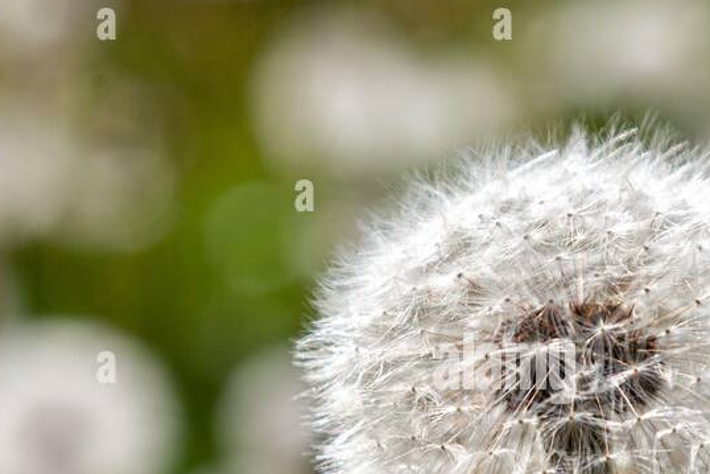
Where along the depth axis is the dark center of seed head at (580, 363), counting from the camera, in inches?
about 8.9 inches
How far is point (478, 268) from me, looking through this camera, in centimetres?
about 23.1 centimetres
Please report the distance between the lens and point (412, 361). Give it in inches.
about 9.2 inches
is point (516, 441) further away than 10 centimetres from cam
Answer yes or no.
yes
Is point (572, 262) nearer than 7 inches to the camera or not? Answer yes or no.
no
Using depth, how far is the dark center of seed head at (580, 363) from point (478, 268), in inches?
about 0.5 inches
